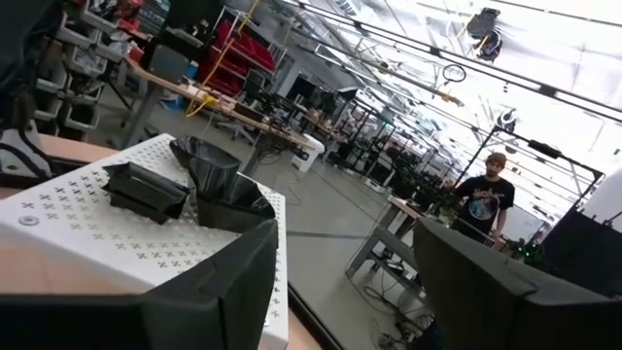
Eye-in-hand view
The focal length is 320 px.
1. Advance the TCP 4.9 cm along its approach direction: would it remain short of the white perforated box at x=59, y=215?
yes
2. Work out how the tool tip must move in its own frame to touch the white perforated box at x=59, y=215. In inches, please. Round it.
7 in left; 2 in down; 4 in forward
